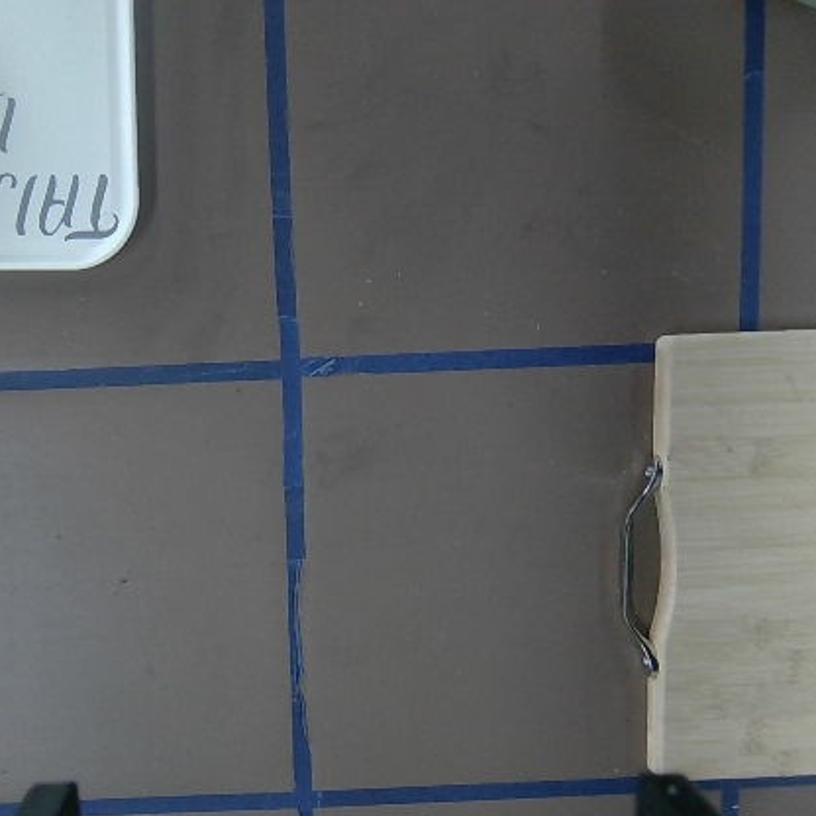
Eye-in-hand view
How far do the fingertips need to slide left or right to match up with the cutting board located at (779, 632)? right 24.7 centimetres
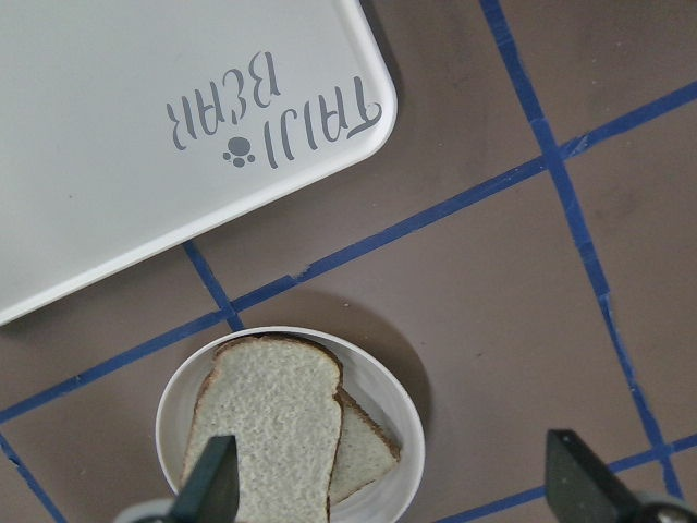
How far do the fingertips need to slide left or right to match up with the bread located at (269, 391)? left 6.8 centimetres
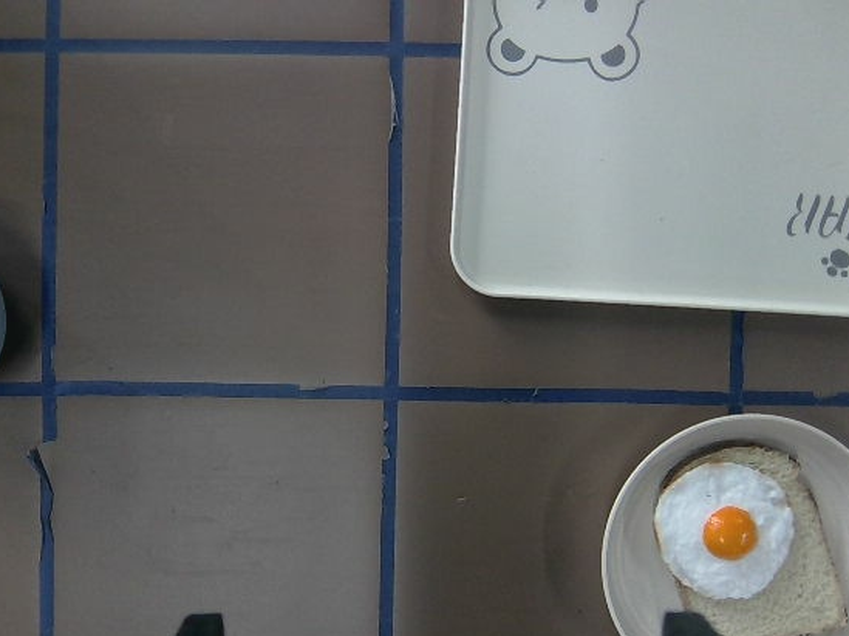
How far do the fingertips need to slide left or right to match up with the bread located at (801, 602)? right 26.9 centimetres
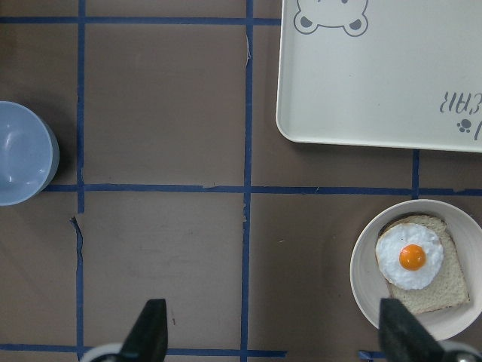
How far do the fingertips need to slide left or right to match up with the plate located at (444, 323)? right 26.7 centimetres
